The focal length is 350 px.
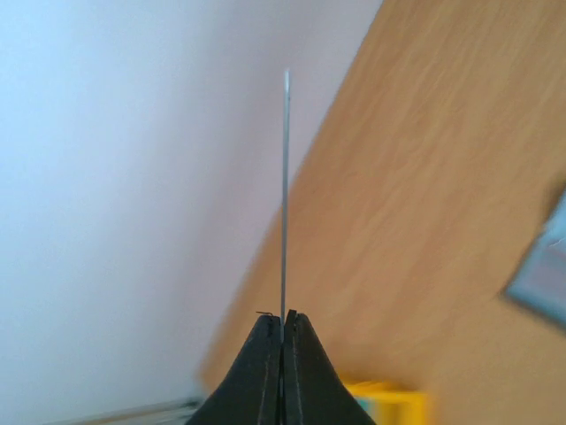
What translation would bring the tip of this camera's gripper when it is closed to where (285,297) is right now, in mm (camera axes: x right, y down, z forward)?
(8, 115, 489)

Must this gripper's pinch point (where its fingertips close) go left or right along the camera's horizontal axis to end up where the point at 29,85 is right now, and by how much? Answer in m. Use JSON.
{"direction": "left", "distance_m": 0.257}

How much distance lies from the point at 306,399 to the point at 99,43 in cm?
43.4

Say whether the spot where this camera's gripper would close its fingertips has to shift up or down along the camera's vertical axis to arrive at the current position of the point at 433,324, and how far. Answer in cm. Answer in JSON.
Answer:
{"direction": "down", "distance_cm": 10.9}

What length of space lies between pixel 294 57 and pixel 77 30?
304mm

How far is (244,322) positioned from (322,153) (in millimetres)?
337

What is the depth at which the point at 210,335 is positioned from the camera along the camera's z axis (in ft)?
2.20

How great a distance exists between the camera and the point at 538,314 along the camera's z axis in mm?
365

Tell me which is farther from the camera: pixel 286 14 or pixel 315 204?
pixel 315 204

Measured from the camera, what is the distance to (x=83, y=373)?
20.49 inches

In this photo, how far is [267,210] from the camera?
0.64m

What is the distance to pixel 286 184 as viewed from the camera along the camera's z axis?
24.97 inches

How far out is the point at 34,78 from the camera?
0.35m

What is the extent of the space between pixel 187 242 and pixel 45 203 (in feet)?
0.68

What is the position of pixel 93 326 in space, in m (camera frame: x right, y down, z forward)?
(-0.273, 0.170, 0.501)

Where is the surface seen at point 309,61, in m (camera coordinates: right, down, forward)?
(0.048, -0.244, 0.568)

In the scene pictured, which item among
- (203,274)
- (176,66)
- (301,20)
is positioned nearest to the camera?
(176,66)

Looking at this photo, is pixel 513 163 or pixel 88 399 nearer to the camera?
pixel 513 163

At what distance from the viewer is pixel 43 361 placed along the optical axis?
1.552 ft

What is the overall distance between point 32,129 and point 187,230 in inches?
9.60

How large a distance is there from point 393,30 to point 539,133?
0.970 feet

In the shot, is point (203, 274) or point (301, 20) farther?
point (203, 274)

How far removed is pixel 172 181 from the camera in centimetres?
49.6

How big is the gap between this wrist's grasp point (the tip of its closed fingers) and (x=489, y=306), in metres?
0.39

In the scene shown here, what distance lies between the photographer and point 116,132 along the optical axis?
1.383 feet

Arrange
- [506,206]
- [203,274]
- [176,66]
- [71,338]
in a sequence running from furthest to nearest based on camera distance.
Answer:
[203,274]
[71,338]
[176,66]
[506,206]

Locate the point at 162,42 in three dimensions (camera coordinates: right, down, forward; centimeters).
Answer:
(-14.3, -20.2, 41.6)
